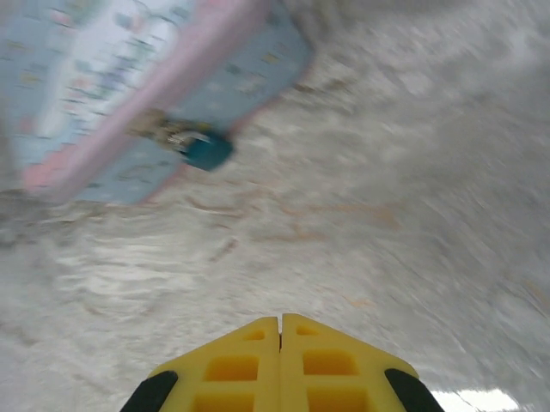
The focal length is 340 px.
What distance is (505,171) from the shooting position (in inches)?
6.05

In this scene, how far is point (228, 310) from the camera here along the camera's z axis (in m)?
0.213

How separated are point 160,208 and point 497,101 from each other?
0.214m

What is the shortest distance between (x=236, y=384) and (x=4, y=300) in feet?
1.225

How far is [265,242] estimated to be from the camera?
8.07 inches

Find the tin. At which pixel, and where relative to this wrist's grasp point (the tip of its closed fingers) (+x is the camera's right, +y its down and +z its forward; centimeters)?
(259, 77), offset (-1.1, -10.5, 8.9)

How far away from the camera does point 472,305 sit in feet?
0.511

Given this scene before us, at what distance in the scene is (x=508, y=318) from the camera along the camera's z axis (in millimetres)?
149

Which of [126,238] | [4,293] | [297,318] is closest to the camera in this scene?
[297,318]

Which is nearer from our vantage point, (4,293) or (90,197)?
(90,197)

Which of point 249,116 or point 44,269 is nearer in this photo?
point 249,116

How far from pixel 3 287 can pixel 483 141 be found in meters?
0.419

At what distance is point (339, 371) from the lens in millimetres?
73

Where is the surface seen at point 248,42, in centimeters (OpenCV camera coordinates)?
(-1.3, -7.6, 15.5)

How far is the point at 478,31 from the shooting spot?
162mm

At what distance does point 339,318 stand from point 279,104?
5.14 inches

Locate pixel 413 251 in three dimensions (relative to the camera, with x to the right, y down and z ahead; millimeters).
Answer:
(69, 23, 168)

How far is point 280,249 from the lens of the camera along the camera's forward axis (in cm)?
20.0

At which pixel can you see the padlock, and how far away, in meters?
(207, 152), 0.205 meters
